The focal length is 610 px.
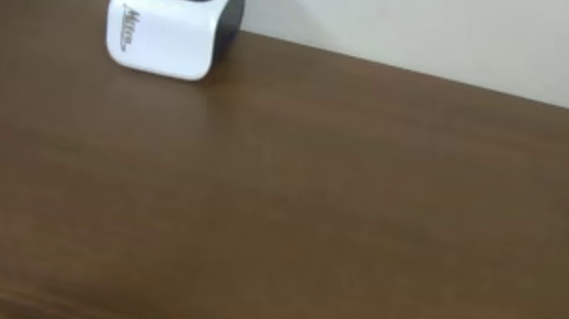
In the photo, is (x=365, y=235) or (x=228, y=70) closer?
(x=365, y=235)

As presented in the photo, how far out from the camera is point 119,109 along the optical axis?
488 millimetres

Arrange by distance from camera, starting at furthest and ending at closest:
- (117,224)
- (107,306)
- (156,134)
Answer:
1. (156,134)
2. (117,224)
3. (107,306)

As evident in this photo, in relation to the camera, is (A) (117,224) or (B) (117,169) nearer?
(A) (117,224)

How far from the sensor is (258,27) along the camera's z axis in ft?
2.131

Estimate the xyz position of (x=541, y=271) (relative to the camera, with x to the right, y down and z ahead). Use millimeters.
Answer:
(165, 72, 371)

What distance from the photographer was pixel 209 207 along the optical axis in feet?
1.307

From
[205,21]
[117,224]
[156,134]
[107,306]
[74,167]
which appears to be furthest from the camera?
[205,21]

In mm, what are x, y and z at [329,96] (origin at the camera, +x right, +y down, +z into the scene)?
(42, -56, 545)

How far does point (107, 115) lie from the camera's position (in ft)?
1.570

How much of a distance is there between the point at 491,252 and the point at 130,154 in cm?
25.1

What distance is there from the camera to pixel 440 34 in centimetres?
59.3

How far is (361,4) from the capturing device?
1.981 feet

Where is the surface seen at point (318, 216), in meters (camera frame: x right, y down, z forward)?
(0.023, 0.037, 0.400)

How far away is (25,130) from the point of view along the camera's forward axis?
0.451 m

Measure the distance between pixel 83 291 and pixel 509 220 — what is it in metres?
0.271

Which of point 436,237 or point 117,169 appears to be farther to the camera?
point 117,169

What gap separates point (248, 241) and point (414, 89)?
0.903 feet

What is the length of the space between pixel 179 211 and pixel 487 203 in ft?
0.699

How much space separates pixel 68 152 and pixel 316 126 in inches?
7.07

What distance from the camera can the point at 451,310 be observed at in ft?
1.109

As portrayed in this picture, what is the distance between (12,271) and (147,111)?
0.587 feet

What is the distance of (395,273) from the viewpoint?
14.18 inches
